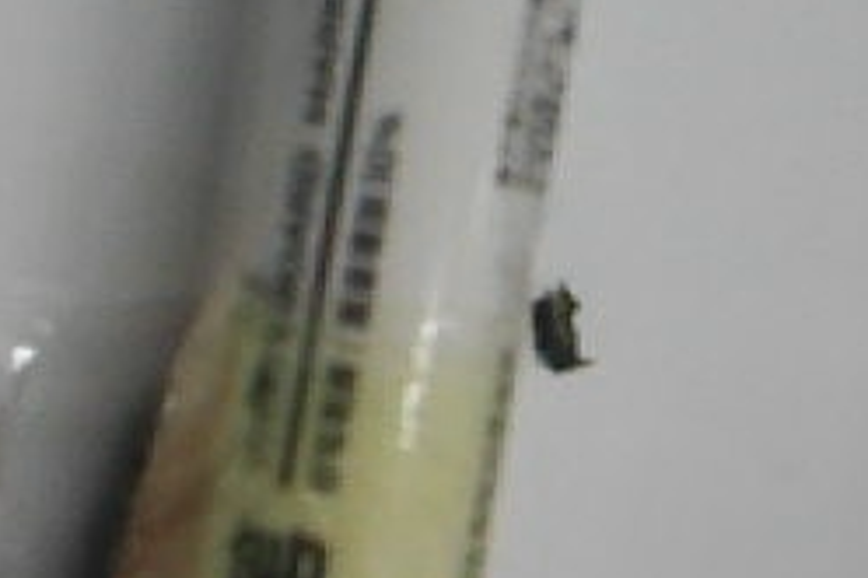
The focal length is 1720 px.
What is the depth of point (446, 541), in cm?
9.6
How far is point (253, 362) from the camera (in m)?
0.096
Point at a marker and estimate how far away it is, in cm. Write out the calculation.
Location: (295, 576)
Edges: (201, 312), (511, 367)
Apparent size = √((511 - 201)² + (367 - 312)²) = 315 px
Physical size ≈ 1.8 cm
Distance from the camera = focal length × physical size / apparent size = 1720 × 1.8 / 315 = 9.8 cm
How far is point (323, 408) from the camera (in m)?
0.094
